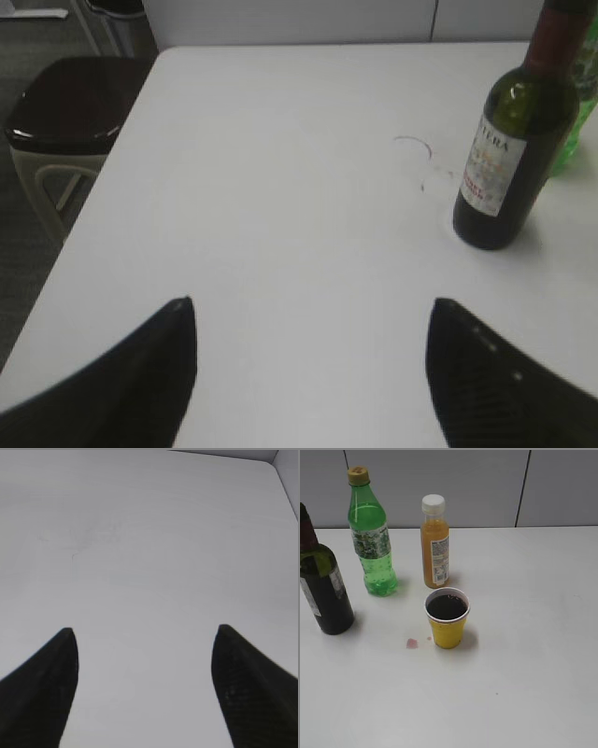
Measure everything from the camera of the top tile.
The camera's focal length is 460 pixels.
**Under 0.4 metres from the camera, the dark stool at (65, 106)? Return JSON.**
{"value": false}

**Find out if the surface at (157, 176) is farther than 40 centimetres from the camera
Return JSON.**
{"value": true}

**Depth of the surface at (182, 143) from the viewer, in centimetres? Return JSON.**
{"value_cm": 52.6}

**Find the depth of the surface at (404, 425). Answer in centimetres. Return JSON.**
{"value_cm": 32.4}

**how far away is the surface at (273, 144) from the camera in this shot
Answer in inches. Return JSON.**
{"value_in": 20.4}

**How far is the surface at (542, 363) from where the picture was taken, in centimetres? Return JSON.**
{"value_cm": 34.8}

